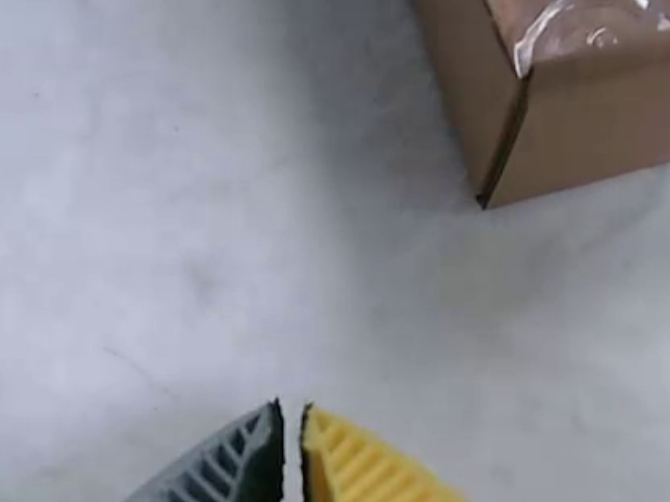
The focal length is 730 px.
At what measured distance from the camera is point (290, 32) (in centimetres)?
19.4

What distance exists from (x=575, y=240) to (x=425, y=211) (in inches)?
1.43

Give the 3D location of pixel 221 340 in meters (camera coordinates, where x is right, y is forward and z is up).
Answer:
(-0.027, 0.173, -0.021)

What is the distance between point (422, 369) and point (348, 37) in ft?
0.294

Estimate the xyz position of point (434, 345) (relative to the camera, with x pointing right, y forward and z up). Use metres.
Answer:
(0.023, 0.169, -0.022)

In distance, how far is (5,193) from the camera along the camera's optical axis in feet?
0.617

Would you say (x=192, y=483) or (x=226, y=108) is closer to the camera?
(x=192, y=483)

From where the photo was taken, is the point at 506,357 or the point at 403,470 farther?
the point at 506,357

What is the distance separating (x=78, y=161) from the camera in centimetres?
18.8

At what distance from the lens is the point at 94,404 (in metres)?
0.169

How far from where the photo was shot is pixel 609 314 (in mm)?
168

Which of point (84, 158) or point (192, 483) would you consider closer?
point (192, 483)

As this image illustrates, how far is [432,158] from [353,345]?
0.170ft

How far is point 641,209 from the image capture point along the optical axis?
176 millimetres

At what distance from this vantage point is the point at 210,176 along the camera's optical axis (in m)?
0.184

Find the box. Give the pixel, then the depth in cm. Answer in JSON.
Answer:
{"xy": [577, 137], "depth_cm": 15.7}

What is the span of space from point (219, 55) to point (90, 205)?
0.051 m

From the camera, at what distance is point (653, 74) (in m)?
0.139
